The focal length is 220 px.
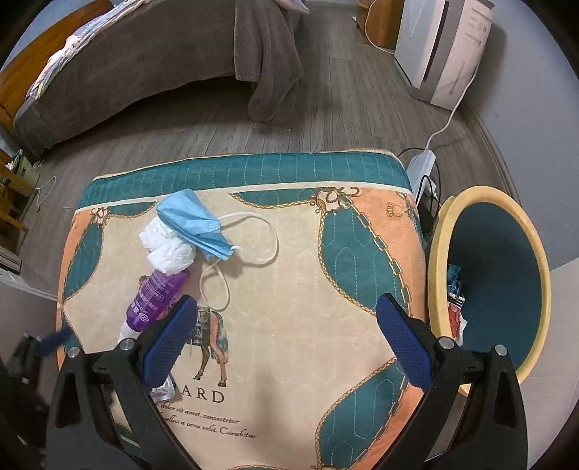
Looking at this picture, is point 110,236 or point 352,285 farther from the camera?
point 110,236

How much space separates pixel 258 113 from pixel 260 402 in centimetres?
68.3

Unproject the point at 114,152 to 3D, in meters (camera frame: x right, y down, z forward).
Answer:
(-0.681, -0.336, 0.638)

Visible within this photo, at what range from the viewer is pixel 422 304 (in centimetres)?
17.7

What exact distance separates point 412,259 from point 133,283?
308 millimetres

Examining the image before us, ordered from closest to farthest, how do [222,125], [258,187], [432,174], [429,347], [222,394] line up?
[429,347] < [222,394] < [258,187] < [432,174] < [222,125]

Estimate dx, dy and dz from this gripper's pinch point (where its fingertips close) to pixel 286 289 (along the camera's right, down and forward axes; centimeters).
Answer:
(-0.1, 1.2, 7.3)

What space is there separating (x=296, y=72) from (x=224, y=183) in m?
0.61

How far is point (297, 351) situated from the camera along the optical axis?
17.9 cm

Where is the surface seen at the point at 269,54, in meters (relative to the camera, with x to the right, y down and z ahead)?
(-0.044, -0.477, 0.437)

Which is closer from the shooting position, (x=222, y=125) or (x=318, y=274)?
(x=318, y=274)

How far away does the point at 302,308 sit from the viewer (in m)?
0.19

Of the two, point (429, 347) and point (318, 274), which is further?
point (318, 274)

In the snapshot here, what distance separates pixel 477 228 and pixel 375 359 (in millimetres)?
240

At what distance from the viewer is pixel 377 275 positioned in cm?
19.4

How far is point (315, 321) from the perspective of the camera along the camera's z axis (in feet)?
0.61

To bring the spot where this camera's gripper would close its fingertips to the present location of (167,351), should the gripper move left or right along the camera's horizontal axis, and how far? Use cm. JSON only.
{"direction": "left", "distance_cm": 4.9}

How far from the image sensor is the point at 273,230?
0.22 metres

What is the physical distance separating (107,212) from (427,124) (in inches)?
36.05

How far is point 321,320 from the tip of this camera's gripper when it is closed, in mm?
75

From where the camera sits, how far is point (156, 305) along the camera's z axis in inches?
7.16

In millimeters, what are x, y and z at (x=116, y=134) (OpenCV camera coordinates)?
(-737, -444, 679)

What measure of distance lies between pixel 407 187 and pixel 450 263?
0.20 m

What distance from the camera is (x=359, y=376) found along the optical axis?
0.530 feet

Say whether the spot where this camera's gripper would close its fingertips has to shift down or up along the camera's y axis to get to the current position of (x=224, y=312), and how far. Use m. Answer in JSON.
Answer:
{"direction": "down", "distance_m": 0.036}

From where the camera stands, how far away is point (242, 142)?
1.913ft

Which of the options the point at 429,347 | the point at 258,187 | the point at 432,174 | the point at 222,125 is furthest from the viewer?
the point at 222,125
